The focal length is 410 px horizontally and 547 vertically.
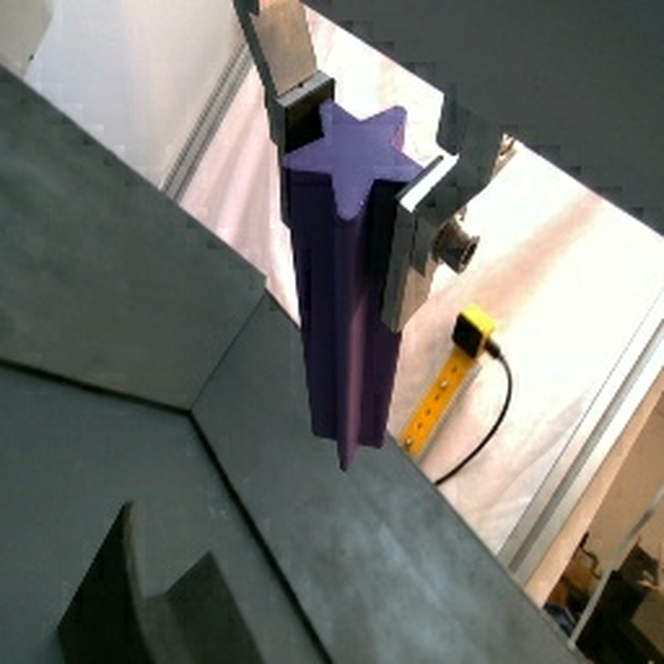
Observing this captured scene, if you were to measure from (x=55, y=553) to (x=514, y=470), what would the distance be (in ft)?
1.714

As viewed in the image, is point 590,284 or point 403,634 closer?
point 403,634

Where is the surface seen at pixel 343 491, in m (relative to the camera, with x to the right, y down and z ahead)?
(0.023, 0.142, 0.490)

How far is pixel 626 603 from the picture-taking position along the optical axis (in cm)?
320.5

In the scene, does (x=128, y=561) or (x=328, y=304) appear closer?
(x=328, y=304)

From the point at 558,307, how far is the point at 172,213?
1.774ft

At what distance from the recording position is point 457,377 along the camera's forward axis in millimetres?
576

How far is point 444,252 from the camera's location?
0.353ft

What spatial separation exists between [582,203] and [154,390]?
614 mm

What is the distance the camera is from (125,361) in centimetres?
46.4

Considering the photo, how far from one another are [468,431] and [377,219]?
52.8 cm

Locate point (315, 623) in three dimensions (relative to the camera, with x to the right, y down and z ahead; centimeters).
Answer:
(-0.9, 21.6, 40.3)

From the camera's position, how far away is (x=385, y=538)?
460mm

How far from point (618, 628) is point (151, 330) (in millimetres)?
4010

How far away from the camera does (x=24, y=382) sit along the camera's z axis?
372mm

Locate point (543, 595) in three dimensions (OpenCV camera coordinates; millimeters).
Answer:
(272, 242, 498)

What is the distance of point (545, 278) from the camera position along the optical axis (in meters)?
0.580

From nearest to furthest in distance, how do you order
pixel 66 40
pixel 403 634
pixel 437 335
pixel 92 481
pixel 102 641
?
pixel 102 641 → pixel 92 481 → pixel 403 634 → pixel 437 335 → pixel 66 40

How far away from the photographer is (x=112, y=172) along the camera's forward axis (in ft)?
1.539

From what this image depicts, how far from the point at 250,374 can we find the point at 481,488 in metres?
0.347

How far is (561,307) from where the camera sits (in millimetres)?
565

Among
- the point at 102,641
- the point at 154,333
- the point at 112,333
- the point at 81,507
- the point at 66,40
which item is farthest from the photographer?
the point at 66,40

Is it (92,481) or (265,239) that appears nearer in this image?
(92,481)
